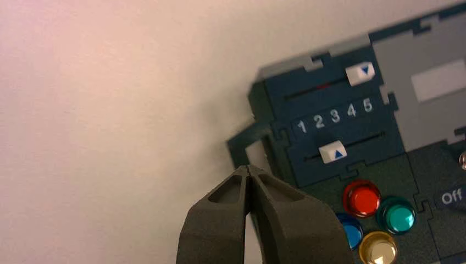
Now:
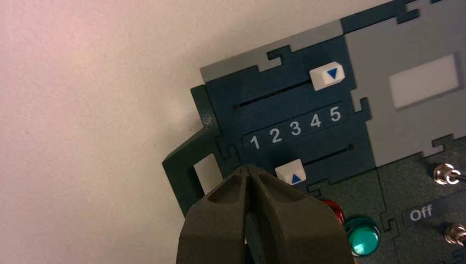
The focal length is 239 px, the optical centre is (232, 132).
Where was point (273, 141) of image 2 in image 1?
[317, 126]
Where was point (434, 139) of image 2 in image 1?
[456, 129]
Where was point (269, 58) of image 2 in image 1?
[313, 60]
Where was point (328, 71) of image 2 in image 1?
[362, 68]
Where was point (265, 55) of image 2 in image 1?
[309, 58]
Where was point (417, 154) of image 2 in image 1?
[442, 141]
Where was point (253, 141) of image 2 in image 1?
[300, 126]
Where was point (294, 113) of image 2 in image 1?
[334, 103]
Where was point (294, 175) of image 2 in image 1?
[336, 151]
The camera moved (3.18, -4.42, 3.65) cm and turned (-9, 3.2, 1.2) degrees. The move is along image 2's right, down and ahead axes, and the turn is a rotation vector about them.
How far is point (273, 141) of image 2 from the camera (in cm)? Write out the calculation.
Same point in image 1: (317, 126)
Lens distortion: small
Without the rotation = (317, 126) rotated by (9, -3.2, -1.2) degrees = (303, 87)
Parallax in y = 87 - 141 = -54 px
Pixels from centre = 87 - 132 = -45 px
Depth = (focal length * move down - pixels from centre * move ahead) / parallax = (239 * (-4.42) - (-45) * 3.65) / (-54) = (-1056.38 - (-164.25)) / (-54) = -892.13 / (-54) = 16.5 cm
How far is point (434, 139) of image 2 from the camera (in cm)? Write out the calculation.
Same point in image 1: (456, 129)
Lens distortion: small
Without the rotation = (456, 129) rotated by (9, -3.2, -1.2) degrees = (435, 88)
Parallax in y = 88 - 139 = -51 px
Pixels from centre = 88 - 132 = -44 px
Depth = (focal length * move down - pixels from centre * move ahead) / parallax = (239 * (-4.42) - (-44) * 3.65) / (-51) = (-1056.38 - (-160.6)) / (-51) = -895.78 / (-51) = 17.6 cm
